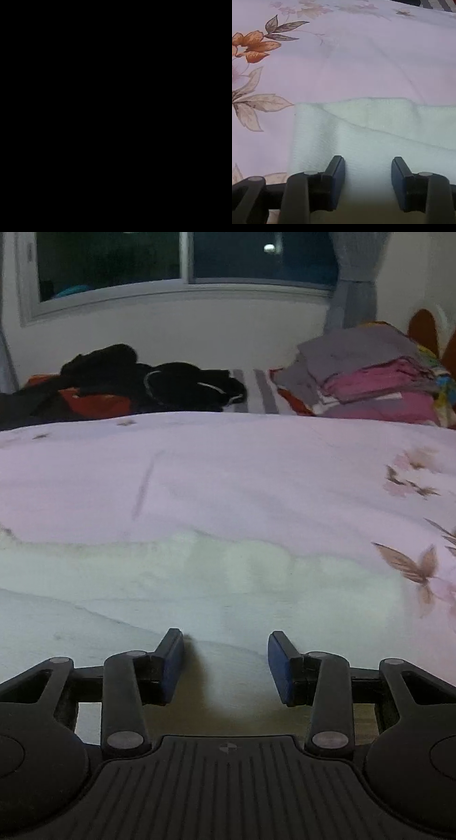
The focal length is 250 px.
> What's the z-distance of the pink floral bedspread near (373, 43) from the camera (cm)? Answer in JSON.
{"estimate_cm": 25.8}
> Find the distance between the white knitted garment near (442, 141) and the pink floral bedspread near (373, 43). [cm] Answer in JSON.
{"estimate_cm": 13.1}
> camera to the point at (377, 105) distance pls
[cm] Answer in JSON.
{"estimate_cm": 19.7}
